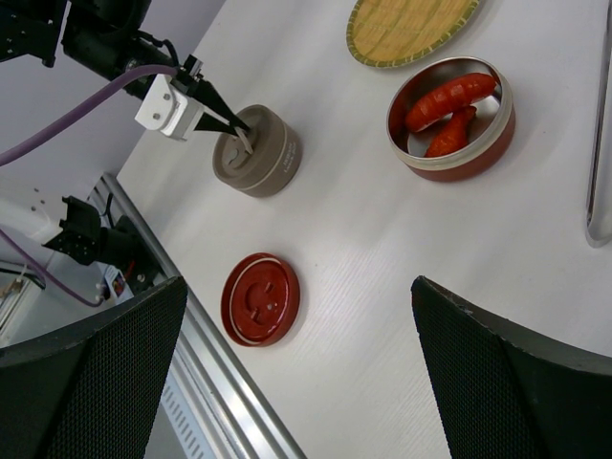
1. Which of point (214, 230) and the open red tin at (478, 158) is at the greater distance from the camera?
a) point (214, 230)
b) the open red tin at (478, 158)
a)
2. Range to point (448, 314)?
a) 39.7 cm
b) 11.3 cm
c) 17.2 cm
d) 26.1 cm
b)
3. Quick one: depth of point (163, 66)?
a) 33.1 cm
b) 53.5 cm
a)
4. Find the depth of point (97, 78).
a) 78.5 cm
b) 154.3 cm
a)
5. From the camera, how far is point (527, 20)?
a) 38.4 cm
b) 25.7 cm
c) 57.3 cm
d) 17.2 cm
a)
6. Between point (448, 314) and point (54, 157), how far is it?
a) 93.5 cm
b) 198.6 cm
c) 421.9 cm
a)
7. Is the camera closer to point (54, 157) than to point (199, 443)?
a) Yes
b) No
b)
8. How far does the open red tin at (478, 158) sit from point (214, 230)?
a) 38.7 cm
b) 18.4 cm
a)
